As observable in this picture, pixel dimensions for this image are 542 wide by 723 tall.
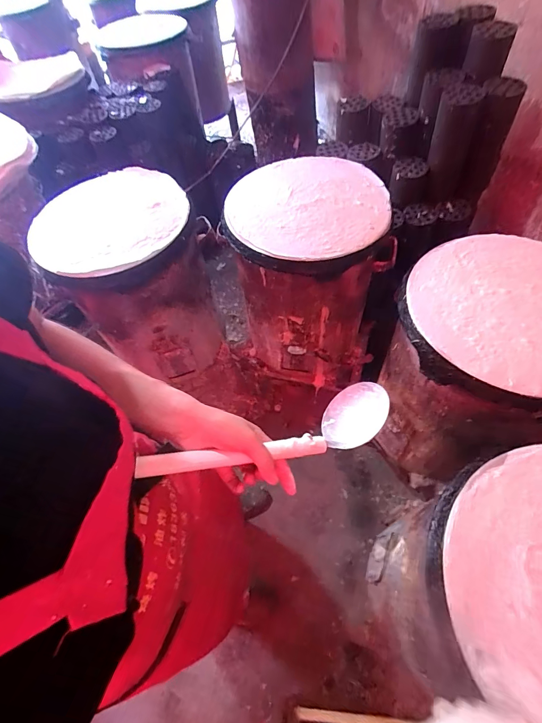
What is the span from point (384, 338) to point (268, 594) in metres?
0.89

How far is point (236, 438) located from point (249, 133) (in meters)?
2.37

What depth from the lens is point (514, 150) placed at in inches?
40.79

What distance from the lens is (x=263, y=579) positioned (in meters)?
1.15

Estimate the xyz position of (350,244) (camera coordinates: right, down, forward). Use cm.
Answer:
(16.6, -24.3, 74.3)

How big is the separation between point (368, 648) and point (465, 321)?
94.1 centimetres

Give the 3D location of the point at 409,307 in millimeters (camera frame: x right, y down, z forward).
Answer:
(257, -101, 663)

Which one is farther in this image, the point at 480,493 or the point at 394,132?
the point at 394,132

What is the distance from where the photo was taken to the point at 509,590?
41.7cm

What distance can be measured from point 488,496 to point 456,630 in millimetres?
163

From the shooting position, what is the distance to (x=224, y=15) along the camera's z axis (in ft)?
6.01

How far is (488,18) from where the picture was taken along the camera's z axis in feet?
3.04

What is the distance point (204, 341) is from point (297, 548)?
29.29 inches

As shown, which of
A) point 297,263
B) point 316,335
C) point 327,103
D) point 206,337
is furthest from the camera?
point 327,103

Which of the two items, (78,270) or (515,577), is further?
(78,270)

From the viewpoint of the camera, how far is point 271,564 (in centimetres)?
116.6

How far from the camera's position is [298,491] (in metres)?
1.23

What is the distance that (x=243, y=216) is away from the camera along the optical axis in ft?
2.62

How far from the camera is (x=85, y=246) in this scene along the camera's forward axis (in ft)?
2.61

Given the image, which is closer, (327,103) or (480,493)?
(480,493)

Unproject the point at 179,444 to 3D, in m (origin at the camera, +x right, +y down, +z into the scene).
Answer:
(-0.096, 0.088, 0.378)

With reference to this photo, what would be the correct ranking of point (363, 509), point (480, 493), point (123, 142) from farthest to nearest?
1. point (123, 142)
2. point (363, 509)
3. point (480, 493)

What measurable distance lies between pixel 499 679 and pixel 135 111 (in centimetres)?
174.4
